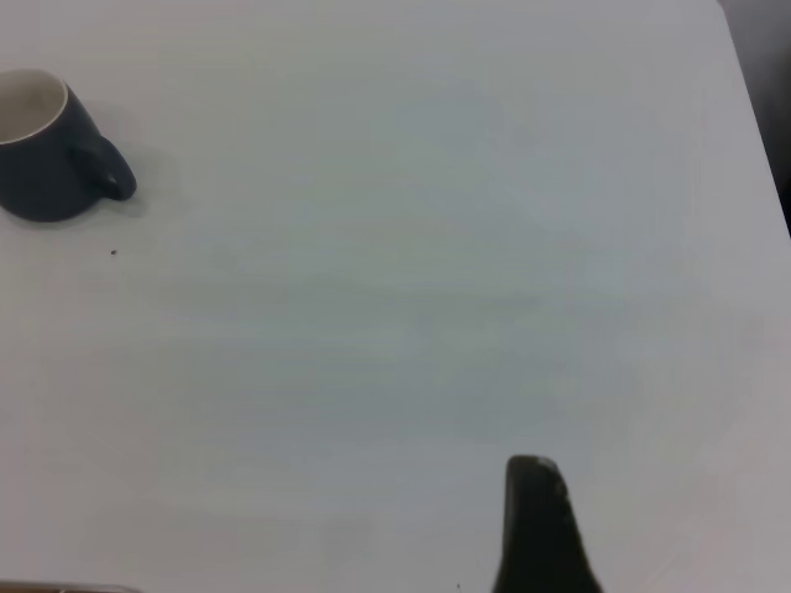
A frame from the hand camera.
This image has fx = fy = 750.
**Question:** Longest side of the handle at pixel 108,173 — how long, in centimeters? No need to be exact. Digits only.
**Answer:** 5

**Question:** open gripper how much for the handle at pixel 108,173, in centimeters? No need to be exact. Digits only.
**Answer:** 3

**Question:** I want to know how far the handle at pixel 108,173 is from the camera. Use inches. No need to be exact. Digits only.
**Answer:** 22

